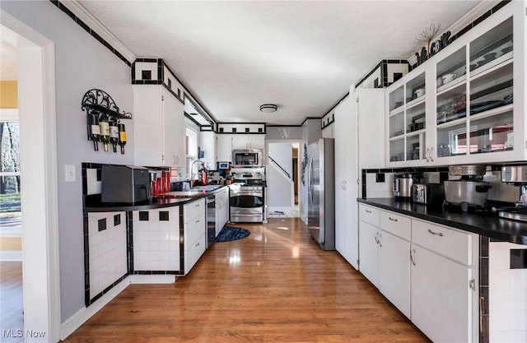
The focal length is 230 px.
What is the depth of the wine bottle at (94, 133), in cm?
192.5
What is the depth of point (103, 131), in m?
2.018
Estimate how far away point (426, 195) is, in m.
2.012
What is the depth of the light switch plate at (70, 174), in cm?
170.7
